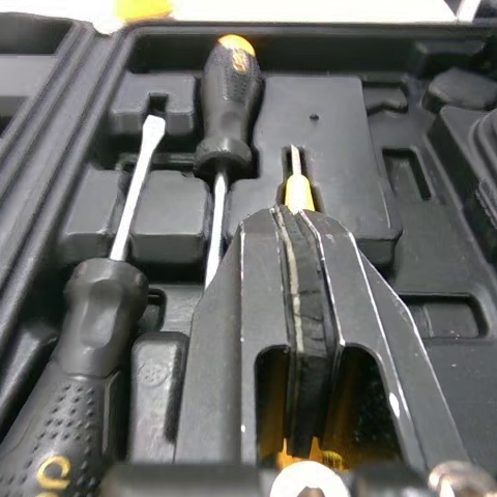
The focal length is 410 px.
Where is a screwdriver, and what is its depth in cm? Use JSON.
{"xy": [230, 78], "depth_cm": 16.2}
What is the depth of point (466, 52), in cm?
18.4
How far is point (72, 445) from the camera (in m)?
0.076
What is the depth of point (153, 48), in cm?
18.8
